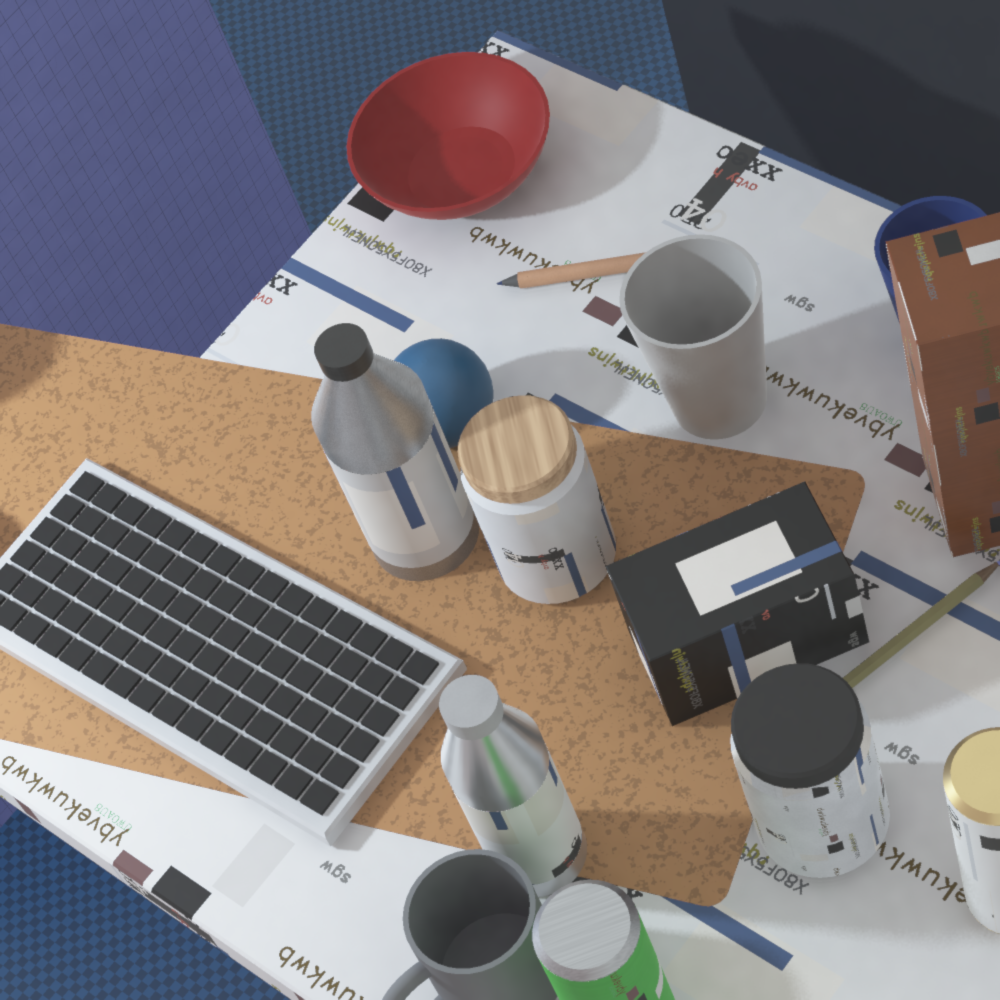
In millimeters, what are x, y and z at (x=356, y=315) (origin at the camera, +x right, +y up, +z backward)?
(-91, 117, -1737)

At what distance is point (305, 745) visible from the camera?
1.545 meters

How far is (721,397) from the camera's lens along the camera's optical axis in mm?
1578

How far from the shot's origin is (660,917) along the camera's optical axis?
145.7 centimetres

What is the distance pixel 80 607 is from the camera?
5.362 ft

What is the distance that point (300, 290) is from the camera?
1759 mm

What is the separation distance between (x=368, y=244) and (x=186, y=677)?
0.336 metres

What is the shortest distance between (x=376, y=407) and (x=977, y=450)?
1.064 feet

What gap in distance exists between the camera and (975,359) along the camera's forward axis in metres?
1.394

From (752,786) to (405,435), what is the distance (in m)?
0.282

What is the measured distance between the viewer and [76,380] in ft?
5.766

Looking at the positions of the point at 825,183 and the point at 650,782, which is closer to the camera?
the point at 650,782

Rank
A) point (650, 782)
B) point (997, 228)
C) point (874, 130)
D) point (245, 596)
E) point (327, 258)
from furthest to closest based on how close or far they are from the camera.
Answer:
1. point (874, 130)
2. point (327, 258)
3. point (245, 596)
4. point (650, 782)
5. point (997, 228)

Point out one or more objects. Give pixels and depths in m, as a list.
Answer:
- bottle (509,784): 1.381 m
- box (739,601): 1.468 m

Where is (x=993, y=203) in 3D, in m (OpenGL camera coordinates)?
(0.349, 0.210, -1.938)

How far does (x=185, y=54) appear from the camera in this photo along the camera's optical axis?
2.147 m

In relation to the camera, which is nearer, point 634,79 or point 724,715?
point 724,715

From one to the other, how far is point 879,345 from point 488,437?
27.0 centimetres
